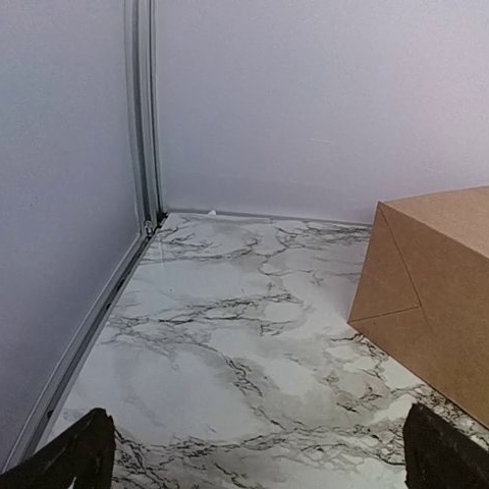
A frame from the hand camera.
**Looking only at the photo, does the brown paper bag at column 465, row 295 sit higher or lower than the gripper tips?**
higher

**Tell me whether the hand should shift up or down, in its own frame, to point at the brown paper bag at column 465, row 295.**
down

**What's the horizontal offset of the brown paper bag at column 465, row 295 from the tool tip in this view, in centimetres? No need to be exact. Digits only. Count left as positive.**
-14

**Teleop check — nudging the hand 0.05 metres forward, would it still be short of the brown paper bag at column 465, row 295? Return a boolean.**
true

